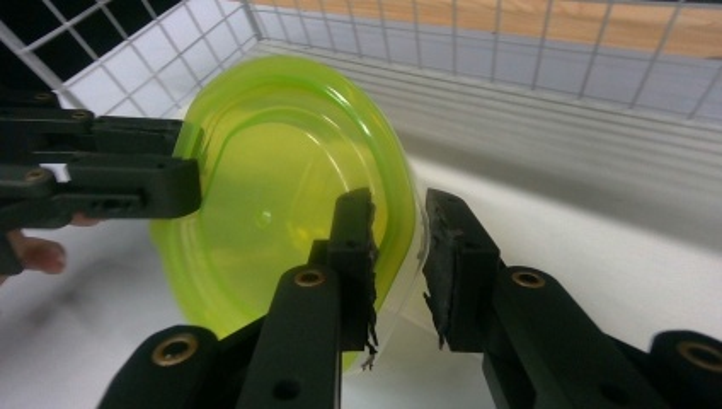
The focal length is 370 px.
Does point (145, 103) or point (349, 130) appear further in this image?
point (145, 103)

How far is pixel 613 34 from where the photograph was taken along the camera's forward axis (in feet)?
0.86

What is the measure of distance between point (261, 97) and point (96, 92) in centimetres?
33.8

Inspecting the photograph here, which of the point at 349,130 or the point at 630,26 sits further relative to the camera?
the point at 630,26

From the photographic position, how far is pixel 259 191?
5.43 inches

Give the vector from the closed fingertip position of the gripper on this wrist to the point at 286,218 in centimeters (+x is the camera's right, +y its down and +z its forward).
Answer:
(-3.6, -0.1, 2.4)

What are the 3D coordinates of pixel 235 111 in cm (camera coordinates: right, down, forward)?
(-4.5, -3.4, 13.4)

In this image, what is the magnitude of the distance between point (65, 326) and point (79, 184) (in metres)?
0.13

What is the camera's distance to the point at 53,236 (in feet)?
0.84

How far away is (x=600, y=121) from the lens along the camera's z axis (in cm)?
19.8

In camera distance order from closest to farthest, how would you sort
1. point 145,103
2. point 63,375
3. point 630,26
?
point 63,375 < point 630,26 < point 145,103

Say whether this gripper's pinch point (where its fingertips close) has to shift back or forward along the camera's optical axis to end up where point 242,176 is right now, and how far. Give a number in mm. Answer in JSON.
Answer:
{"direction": "forward", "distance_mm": 27}

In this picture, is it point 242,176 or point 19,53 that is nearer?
point 242,176

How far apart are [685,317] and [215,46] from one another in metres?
0.38

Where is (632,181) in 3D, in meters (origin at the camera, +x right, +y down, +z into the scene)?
(0.128, -0.011, 0.173)

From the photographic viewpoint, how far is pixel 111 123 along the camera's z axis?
0.485 feet

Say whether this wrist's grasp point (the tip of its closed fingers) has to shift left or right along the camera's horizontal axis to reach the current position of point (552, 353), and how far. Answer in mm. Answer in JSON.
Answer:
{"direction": "right", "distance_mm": 17}

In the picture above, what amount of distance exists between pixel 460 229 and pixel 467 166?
0.411 feet

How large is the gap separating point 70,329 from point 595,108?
318 millimetres

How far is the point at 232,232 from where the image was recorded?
0.14 m

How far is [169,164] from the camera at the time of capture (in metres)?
0.11

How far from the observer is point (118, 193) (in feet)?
0.37

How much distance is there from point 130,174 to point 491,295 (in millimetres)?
102

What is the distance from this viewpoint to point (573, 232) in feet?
0.54

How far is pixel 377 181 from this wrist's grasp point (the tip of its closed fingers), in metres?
0.01

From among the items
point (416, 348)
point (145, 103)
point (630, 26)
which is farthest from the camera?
point (145, 103)

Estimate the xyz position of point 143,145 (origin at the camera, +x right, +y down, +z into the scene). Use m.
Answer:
(-0.087, -0.023, 0.147)
